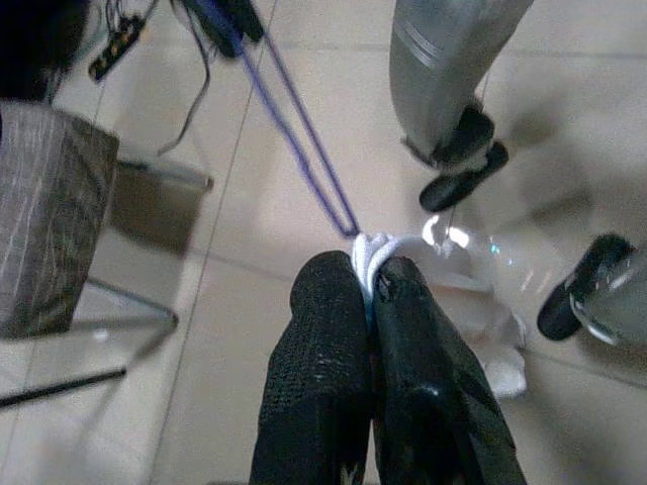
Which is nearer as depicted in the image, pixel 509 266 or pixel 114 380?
pixel 509 266

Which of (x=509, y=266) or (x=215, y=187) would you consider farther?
(x=215, y=187)

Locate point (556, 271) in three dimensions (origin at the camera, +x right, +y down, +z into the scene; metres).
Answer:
(0.403, 0.050, 0.725)

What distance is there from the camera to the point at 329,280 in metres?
0.08

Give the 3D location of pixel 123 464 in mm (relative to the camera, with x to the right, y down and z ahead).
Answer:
(-509, 545, 998)

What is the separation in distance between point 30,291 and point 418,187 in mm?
734

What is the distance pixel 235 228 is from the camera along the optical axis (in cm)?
98.8

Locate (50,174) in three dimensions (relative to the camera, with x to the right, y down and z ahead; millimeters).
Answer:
(-480, -119, 692)

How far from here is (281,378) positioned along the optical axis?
6.2 centimetres

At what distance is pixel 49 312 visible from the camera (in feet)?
2.35

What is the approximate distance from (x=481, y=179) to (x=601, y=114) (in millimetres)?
227

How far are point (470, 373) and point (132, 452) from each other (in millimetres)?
1169

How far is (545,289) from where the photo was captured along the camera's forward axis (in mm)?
730

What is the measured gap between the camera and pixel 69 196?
72.0 cm

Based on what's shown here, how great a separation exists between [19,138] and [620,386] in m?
1.11

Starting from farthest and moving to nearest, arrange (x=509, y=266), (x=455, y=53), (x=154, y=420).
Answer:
(x=154, y=420) > (x=509, y=266) > (x=455, y=53)

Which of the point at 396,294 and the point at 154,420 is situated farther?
the point at 154,420

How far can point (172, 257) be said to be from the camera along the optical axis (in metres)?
1.04

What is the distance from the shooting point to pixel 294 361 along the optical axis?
2.47 inches

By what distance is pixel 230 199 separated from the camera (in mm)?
1004

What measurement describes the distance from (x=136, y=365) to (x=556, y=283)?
3.183 ft

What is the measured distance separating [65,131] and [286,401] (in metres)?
0.82

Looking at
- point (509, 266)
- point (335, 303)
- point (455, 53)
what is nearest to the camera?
point (335, 303)
